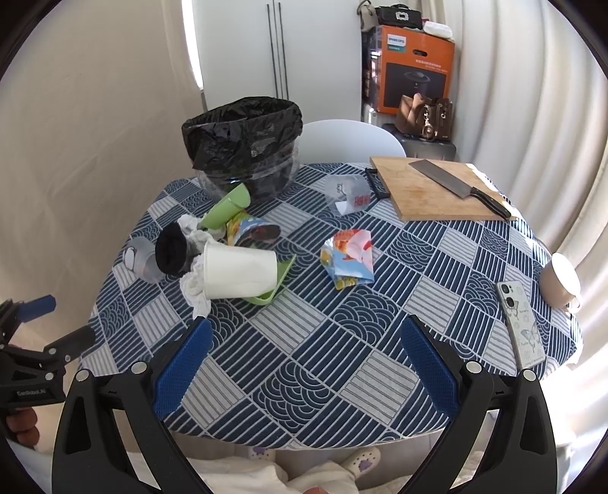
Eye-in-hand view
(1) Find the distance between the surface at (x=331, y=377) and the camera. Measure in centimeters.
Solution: Looks like 24.7 cm.
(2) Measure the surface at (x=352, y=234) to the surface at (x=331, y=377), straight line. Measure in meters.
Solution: Around 0.206 m.
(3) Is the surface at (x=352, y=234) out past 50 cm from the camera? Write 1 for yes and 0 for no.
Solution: 0
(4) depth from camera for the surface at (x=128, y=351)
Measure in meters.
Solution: Close to 0.265 m.
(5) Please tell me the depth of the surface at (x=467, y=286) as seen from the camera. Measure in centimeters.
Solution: About 30.7 cm.
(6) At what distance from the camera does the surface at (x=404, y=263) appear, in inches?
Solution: The surface at (x=404, y=263) sits about 13.8 in away.
